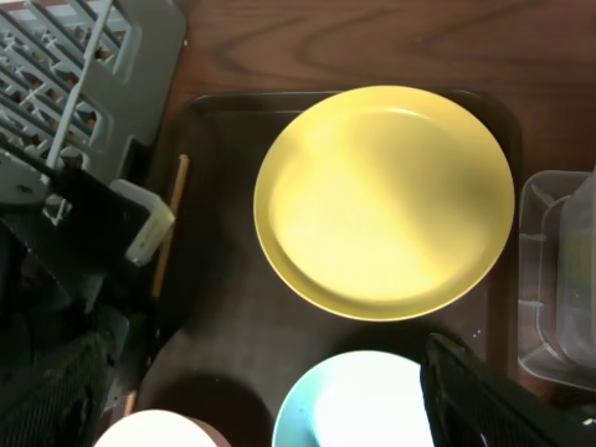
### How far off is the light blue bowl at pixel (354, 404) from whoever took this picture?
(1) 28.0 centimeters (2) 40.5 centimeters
(1) 28.0 centimeters

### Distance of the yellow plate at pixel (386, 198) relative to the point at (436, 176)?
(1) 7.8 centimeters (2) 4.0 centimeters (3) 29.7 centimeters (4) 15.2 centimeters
(2) 4.0 centimeters

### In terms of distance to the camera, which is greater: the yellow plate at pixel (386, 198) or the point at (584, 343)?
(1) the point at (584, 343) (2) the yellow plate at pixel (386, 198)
(2) the yellow plate at pixel (386, 198)

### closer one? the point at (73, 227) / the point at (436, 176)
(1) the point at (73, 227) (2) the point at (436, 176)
(1) the point at (73, 227)

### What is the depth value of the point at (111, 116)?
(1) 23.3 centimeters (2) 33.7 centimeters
(2) 33.7 centimeters

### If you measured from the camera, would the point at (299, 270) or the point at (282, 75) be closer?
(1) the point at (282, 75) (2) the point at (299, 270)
(2) the point at (299, 270)

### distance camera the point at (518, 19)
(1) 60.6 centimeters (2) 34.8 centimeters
(2) 34.8 centimeters

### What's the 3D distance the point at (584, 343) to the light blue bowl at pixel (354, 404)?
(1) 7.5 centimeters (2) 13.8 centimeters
(2) 13.8 centimeters

